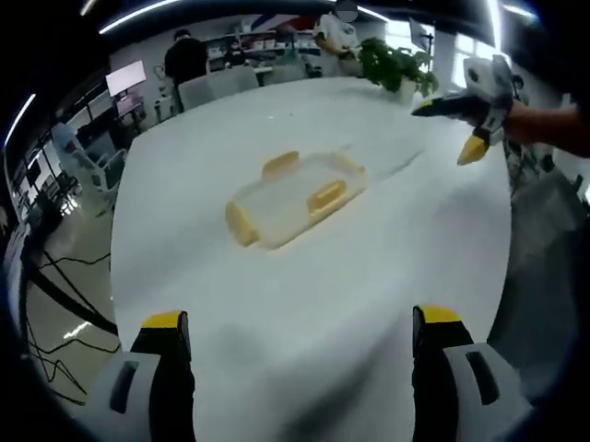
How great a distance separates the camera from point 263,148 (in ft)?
1.179

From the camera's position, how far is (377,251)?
200 millimetres

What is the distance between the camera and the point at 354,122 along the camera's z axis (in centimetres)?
44.1

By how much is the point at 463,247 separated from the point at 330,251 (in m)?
0.185

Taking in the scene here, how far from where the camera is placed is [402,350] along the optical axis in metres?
0.128

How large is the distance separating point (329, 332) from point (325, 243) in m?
0.096

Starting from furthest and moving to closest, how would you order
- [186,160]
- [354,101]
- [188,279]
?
[354,101]
[186,160]
[188,279]

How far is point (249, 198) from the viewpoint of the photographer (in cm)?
26.1

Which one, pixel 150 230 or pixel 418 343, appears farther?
pixel 150 230

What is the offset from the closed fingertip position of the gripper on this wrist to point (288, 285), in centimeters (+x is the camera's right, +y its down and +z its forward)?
(-0.9, 1.3, 5.6)

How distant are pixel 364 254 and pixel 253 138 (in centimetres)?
33.8

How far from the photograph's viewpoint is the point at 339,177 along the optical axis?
279 millimetres

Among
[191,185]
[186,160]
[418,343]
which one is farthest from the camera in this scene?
[186,160]

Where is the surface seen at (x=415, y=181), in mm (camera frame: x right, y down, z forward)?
(189, -63, 279)

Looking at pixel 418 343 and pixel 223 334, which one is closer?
pixel 418 343

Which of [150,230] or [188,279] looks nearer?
[188,279]

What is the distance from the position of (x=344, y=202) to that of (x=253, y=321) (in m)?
0.174

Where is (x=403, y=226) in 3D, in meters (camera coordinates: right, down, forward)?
(0.128, 0.009, 0.219)

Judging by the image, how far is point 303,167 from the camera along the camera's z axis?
30.2 centimetres

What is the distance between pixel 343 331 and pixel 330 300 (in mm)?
33

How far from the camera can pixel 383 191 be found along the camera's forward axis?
264 mm

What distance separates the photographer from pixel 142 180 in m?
0.336

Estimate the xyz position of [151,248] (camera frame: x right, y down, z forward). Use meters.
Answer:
(-0.207, 0.039, 0.212)

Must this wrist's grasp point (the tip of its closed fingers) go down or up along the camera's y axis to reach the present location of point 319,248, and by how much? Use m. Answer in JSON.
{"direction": "up", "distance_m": 0.021}

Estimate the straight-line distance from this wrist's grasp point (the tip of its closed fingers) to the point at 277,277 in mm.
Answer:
65

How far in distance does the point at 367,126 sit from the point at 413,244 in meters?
0.349

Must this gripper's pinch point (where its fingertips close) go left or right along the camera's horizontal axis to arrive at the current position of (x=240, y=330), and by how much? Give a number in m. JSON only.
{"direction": "left", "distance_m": 0.052}
